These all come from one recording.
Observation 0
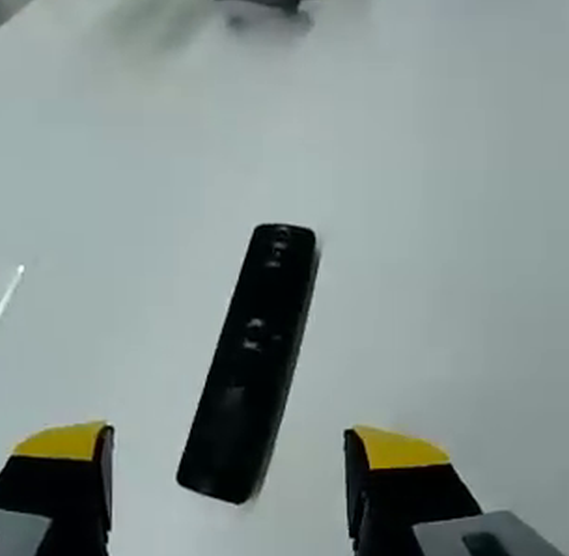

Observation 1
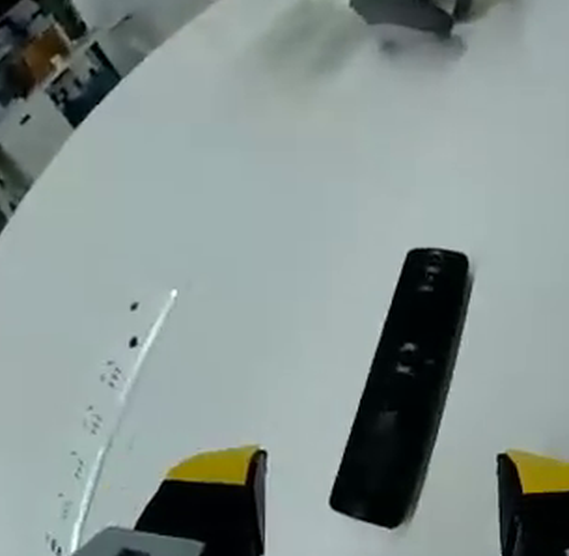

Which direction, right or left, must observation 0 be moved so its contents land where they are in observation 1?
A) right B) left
A)
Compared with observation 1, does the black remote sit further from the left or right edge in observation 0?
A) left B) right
B)
